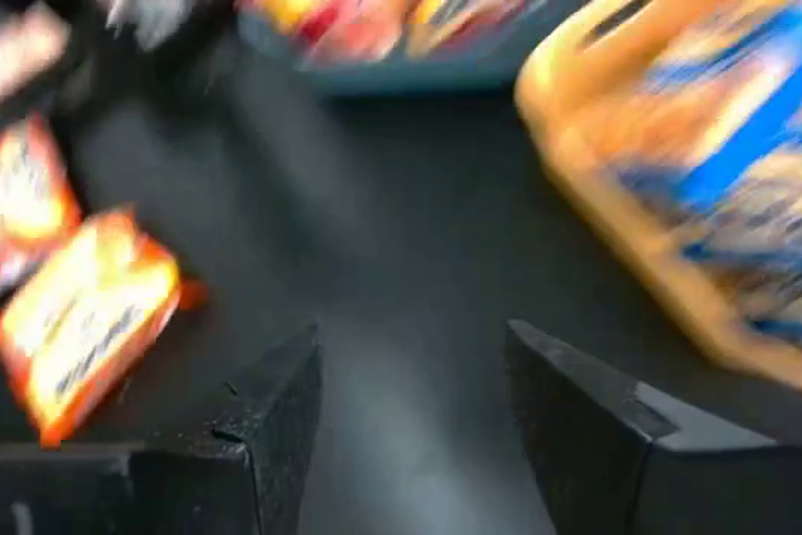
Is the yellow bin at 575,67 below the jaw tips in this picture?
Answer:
No.
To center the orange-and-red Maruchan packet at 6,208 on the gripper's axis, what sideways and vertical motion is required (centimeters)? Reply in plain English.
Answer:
To center the orange-and-red Maruchan packet at 6,208 on the tool axis, the gripper moves 30.4 centimeters left and 3.7 centimeters down.
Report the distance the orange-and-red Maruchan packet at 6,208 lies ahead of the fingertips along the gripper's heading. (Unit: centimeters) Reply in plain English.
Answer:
Moving straight along its axis, the tool tip reaches the level of the orange-and-red Maruchan packet at 6,208 after 27.2 centimeters.
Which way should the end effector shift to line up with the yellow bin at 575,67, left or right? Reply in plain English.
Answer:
Compared with the jaws, the yellow bin at 575,67 is off to the right.
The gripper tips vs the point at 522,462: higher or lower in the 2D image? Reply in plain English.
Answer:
In the 2D image, the gripper tips appear higher than the point at 522,462.
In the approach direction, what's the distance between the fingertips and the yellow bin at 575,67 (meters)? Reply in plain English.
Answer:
The approach-axis offset between the TCP and the yellow bin at 575,67 is 0.187 meters.
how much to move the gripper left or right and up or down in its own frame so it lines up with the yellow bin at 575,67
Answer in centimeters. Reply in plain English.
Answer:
To center the yellow bin at 575,67 on the tool axis, the gripper moves 9.6 centimeters right and 6.3 centimeters up.
